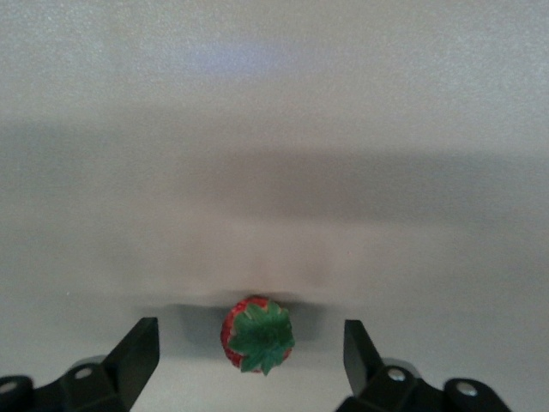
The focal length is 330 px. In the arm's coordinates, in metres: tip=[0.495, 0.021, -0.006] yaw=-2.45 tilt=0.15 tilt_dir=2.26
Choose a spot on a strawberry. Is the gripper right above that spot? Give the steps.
Strawberry: at (258, 342)
Spot straight below the gripper: (254, 328)
Error right in the image ≈ 0.003 m
Error up in the image ≈ 0.010 m (as if seen from straight overhead; perspective puts the point's pixel below the landing spot)
Image right, in the arm's axes = (cos(yaw), sin(yaw)) = (cos(-2.45), sin(-2.45)) = (-0.770, -0.638)
Image up, in the arm's axes = (-sin(yaw), cos(yaw)) = (0.638, -0.770)
Move = error right × image right + error up × image up = 0.003 × (-0.770, -0.638) + 0.010 × (0.638, -0.770) = (0.004, -0.010) m
Goal = tip + move = (0.495, 0.021) + (0.004, -0.010) = (0.499, 0.011) m
Length of the move = √(0.004² + (-0.010)²) = 0.011 m
Lined up (within 0.02 m)? 0.011 < 0.02, so yes
